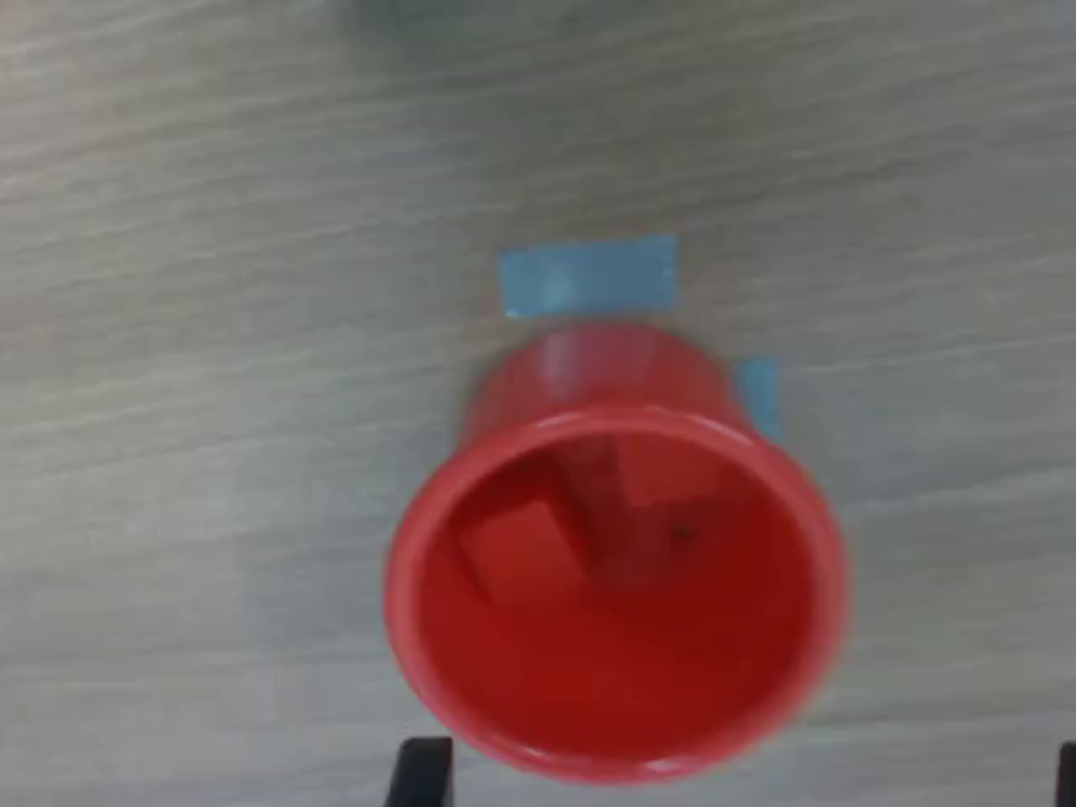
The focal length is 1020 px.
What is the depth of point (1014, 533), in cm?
28.7
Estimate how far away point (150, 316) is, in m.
0.266
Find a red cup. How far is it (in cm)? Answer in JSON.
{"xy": [614, 592], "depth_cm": 28.5}
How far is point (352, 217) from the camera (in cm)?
25.3
